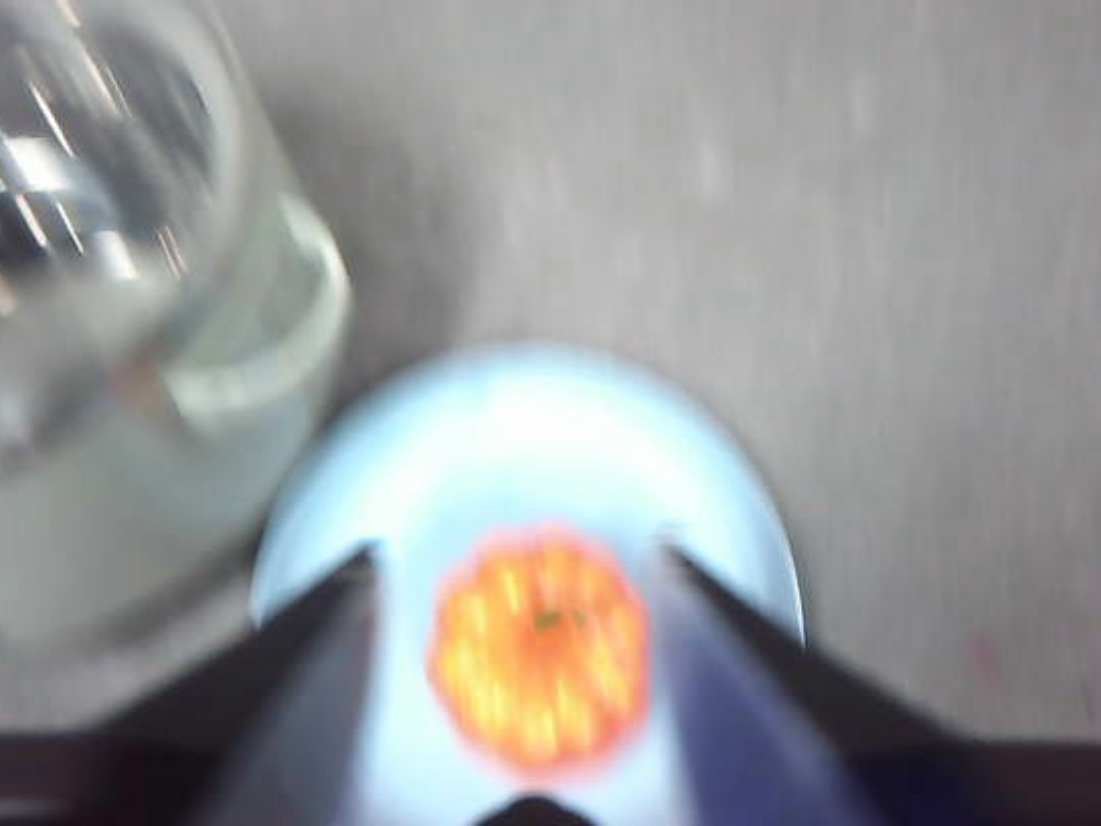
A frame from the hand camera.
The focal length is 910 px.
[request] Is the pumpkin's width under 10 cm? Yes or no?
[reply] Yes
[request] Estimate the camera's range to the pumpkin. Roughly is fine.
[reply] Roughly 29 cm
